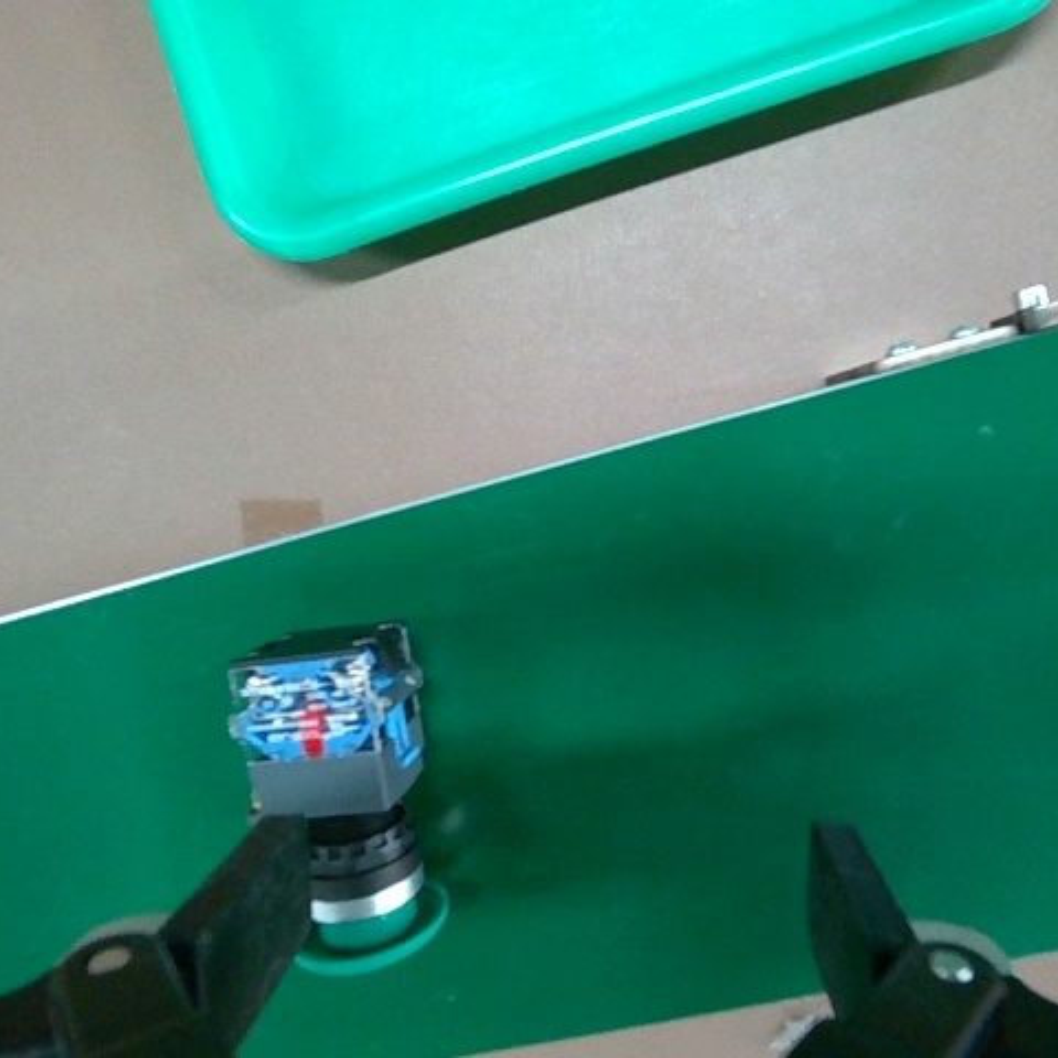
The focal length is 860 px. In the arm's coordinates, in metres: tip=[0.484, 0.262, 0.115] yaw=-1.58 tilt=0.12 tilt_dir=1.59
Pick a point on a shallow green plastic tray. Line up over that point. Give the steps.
Shallow green plastic tray: at (349, 122)
Spot straight below the gripper: (602, 747)
Error right in the image ≈ -0.087 m
Error up in the image ≈ 0.176 m
Image right, in the arm's axes = (cos(yaw), sin(yaw)) = (cos(-1.58), sin(-1.58)) = (-0.009, -1.000)
Image up, in the arm's axes = (-sin(yaw), cos(yaw)) = (1.000, -0.009)
Move = error right × image right + error up × image up = -0.087 × (-0.009, -1.000) + 0.176 × (1.000, -0.009) = (0.177, 0.085) m
Target = tip + move = (0.484, 0.262) + (0.177, 0.085) = (0.661, 0.347) m
Length of the move = √(0.177² + 0.085²) = 0.196 m
Lined up to begin with (within 0.02 m)? 0.196 ≥ 0.02, so no
